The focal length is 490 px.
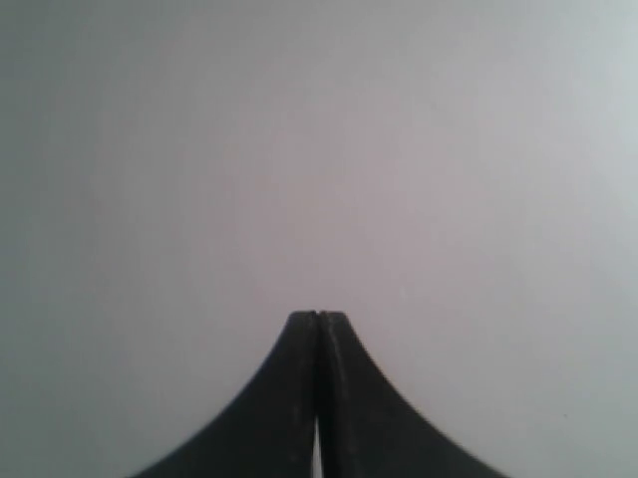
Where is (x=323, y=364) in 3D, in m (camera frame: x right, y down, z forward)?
(0.001, 0.028, 0.094)

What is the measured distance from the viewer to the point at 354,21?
1.201ft

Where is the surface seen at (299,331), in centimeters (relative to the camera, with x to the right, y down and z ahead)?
(-0.4, 2.4, 10.1)

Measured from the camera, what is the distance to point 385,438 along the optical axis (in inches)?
2.65

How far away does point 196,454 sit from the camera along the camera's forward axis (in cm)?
6.2

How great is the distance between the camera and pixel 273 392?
0.260ft

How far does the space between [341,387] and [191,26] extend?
1.124 ft

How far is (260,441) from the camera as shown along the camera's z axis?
0.065 meters

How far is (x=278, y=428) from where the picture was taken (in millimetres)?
69

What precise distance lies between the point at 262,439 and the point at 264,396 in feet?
0.040

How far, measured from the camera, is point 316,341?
100 mm

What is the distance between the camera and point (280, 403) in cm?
7.6

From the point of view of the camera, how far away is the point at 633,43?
1.199 feet

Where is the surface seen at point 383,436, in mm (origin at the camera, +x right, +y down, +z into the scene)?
(9, 30, 68)
